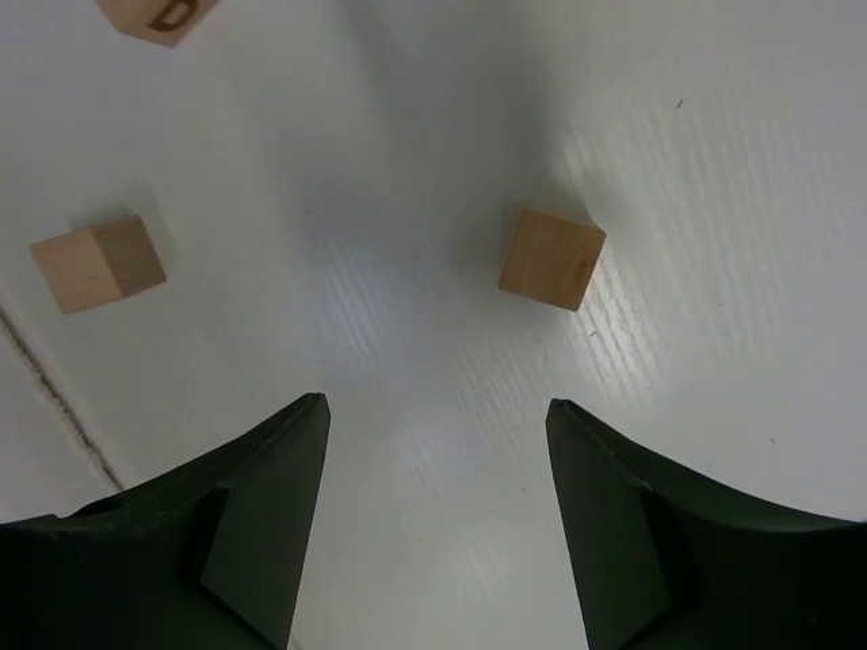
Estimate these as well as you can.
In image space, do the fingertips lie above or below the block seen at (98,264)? below
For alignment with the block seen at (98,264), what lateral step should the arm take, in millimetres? 130 to the left
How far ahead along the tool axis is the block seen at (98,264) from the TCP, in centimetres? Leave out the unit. 7.4
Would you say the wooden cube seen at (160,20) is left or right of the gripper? left
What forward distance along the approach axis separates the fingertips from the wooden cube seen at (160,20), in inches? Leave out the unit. 4.8
